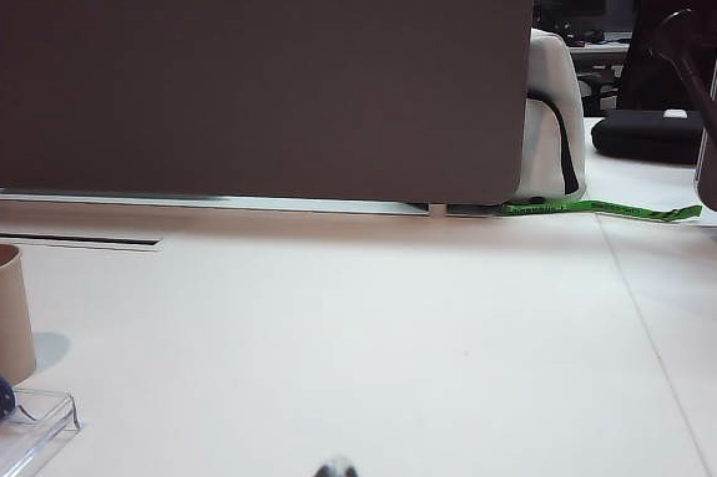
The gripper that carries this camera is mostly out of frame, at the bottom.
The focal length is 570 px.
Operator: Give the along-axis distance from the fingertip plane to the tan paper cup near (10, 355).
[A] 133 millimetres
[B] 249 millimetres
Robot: [B]
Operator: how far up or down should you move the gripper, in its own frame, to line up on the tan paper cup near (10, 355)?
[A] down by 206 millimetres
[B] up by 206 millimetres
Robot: [A]
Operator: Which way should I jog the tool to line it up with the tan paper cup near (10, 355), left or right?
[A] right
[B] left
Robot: [B]
